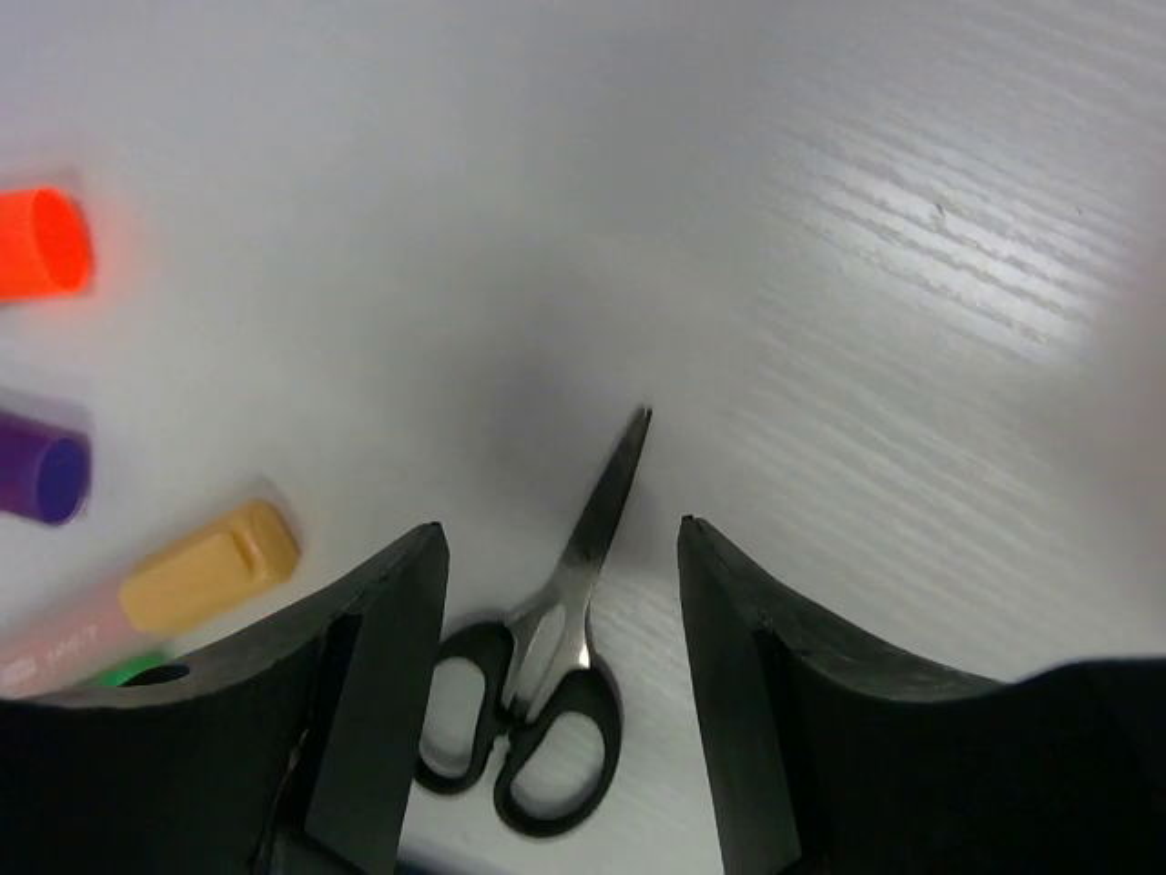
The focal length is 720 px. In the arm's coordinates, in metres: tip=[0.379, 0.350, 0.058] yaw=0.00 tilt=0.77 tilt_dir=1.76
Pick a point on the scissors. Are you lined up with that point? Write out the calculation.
Scissors: at (572, 684)
Where the gripper would land if it went straight down: (584, 510)
Gap right in the picture ≈ -0.004 m
Gap up in the picture ≈ -0.046 m
Picture right, in the arm's axes = (cos(yaw), sin(yaw)) = (cos(0.00), sin(0.00)) = (1.000, 0.000)
Picture up, in the arm's axes = (-sin(yaw), cos(yaw)) = (0.000, 1.000)
Move = gap right * picture right + gap up * picture up = -0.004 * (1.000, 0.000) + (-0.046) * (0.000, 1.000) = (-0.004, -0.046) m
Goal = tip + move = (0.379, 0.350) + (-0.004, -0.046) = (0.375, 0.304) m
Length of the move = sqrt((-0.004)^2 + (-0.046)^2) = 0.046 m
Lined up (within 0.02 m)? 0.046 >= 0.02, so no
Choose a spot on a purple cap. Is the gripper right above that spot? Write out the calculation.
Purple cap: at (42, 456)
Where the gripper would land if it went straight down: (584, 510)
Gap right in the picture ≈ -0.141 m
Gap up in the picture ≈ 0.013 m
Picture right, in the arm's axes = (cos(yaw), sin(yaw)) = (cos(0.00), sin(0.00)) = (1.000, 0.000)
Picture up, in the arm's axes = (-sin(yaw), cos(yaw)) = (0.000, 1.000)
Move = gap right * picture right + gap up * picture up = -0.141 * (1.000, 0.000) + 0.013 * (0.000, 1.000) = (-0.141, 0.013) m
Goal = tip + move = (0.379, 0.350) + (-0.141, 0.013) = (0.238, 0.363) m
Length of the move = sqrt((-0.141)^2 + 0.013^2) = 0.142 m
Lined up (within 0.02 m)? 0.142 >= 0.02, so no
